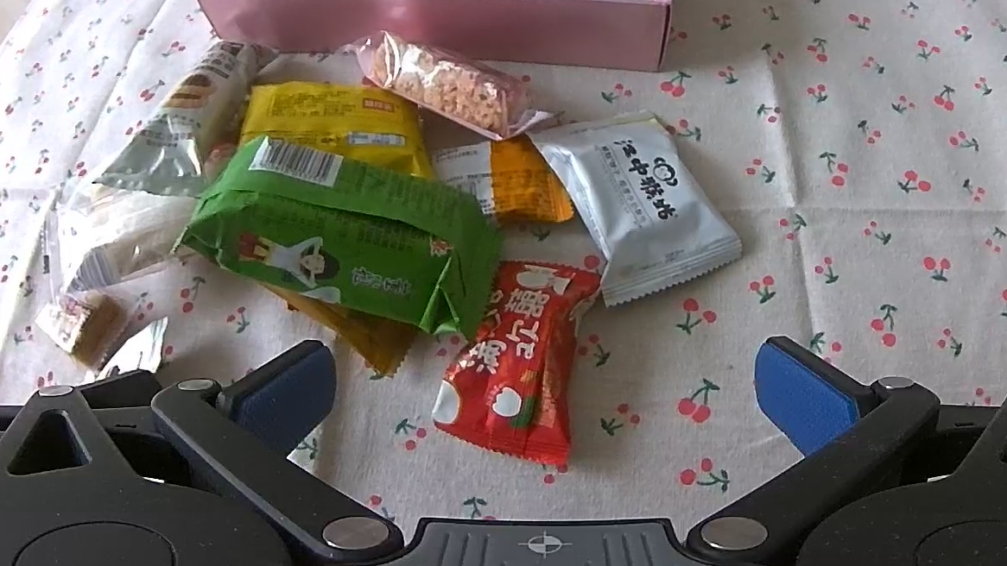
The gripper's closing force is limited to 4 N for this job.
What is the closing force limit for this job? 4 N
Which sits further from the lens, the green packet at pixel column 347, row 238 or the white packet at pixel column 645, row 204? the white packet
Does a 2.5 in opening suffice to grasp the green packet at pixel column 347, row 238 across its width? Reply YES or NO. YES
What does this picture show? It shows a pile of wrapped snack packets on a cherry-patterned cloth, with a gripper's two open jaws in front.
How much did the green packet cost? I can't tell its price from the photo.
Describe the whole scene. A heap of colourful snack packets, including green, yellow, red and silvery white ones, lies on a pale cloth printed with cherries. A pink box-like object sits at the top edge. A dark gripper with blue pads reaches in from the bottom.
